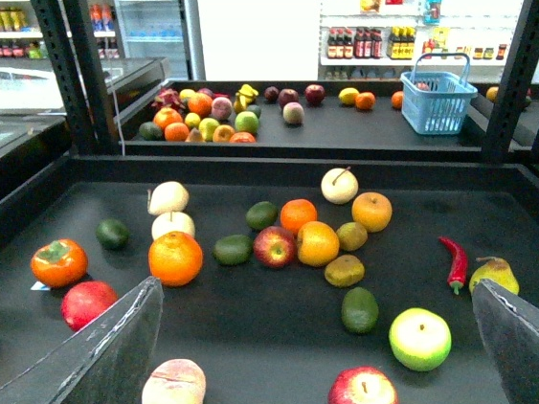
If the picture were flipped upside down, would the dark green lime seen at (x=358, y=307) be above the red apple seen at (x=363, y=398)?
Options: yes | no
no
If this photo were printed on thin paper and viewed from the printed side, on which side would the dark green lime be: right or left?
Options: right | left
right
